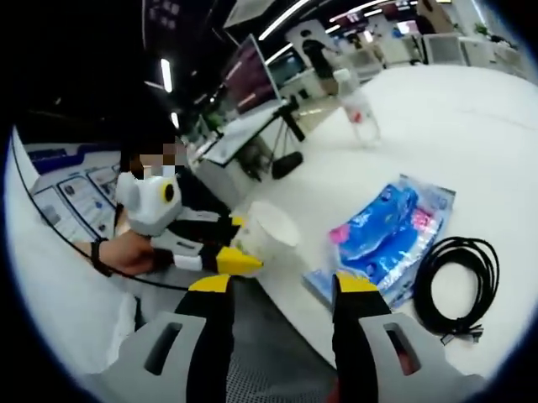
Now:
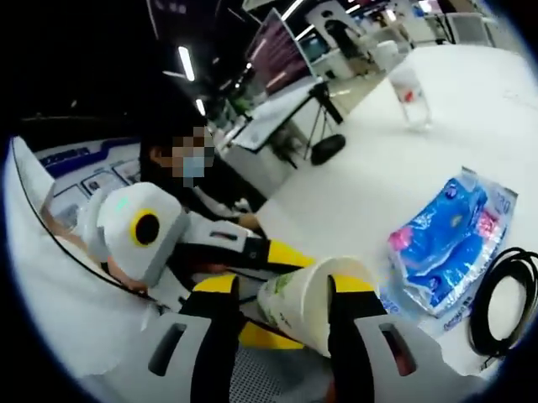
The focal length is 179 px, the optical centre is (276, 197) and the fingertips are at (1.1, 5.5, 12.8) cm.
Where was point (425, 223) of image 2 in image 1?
[362, 222]
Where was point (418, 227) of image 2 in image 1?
[355, 225]
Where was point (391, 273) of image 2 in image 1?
[329, 261]
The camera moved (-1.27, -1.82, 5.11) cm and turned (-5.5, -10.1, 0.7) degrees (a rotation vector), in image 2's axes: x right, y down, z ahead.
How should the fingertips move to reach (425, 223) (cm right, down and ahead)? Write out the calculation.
Match in image 1: (362, 222)
Lens distortion: too large to triangulate
Depth by eye ≈ 14.2 cm
Right of the camera ≈ 16.2 cm
Down from the camera ≈ 2.9 cm
Offset = (right, down, depth) − fingertips = (16.2, 2.9, 14.2) − (1.1, 5.5, 12.8) = (15.1, -2.6, 1.4) cm
Between the fingers? no
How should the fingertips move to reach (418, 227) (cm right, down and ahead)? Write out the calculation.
Match in image 1: (355, 225)
Lens distortion: too large to triangulate
Depth by eye ≈ 14.8 cm
Right of the camera ≈ 15.5 cm
Down from the camera ≈ 3.3 cm
Offset = (right, down, depth) − fingertips = (15.5, 3.3, 14.8) − (1.1, 5.5, 12.8) = (14.4, -2.2, 2.0) cm
Between the fingers? no
